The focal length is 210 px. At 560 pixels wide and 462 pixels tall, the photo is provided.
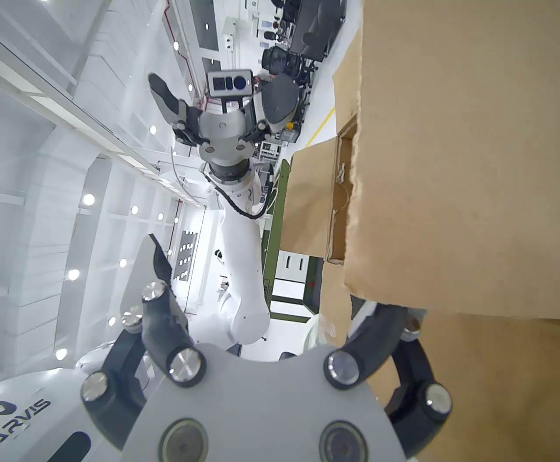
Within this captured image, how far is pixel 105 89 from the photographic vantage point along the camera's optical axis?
13.272ft

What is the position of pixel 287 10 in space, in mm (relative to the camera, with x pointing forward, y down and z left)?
(3170, -3459, -258)

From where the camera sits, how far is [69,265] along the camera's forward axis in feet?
14.198

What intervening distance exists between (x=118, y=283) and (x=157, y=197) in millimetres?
2718

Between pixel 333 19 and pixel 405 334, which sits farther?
pixel 333 19

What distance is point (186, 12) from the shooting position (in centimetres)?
485.6

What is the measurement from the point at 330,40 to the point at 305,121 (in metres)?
1.359

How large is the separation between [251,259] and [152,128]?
262.26 inches

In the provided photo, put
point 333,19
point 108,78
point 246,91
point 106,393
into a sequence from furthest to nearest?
point 108,78 → point 333,19 → point 246,91 → point 106,393

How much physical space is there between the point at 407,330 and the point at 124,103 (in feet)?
20.524

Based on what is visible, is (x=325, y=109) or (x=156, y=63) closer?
(x=325, y=109)

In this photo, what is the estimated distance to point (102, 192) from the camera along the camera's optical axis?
4781mm

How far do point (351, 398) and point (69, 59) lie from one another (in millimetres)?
5488

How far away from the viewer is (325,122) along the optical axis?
2883mm

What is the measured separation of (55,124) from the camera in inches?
148.76

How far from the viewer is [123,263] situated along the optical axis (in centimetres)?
545.9

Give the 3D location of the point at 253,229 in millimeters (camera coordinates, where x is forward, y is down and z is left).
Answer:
(377, 12, 33)

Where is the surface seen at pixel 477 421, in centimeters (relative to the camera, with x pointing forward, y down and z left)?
(9.9, 11.3, -11.8)

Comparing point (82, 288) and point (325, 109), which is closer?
point (325, 109)

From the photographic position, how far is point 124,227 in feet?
17.713

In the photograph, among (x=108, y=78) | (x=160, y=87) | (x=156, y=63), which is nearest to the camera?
(x=160, y=87)

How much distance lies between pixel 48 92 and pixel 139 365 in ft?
17.950

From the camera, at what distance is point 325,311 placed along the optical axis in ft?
1.077
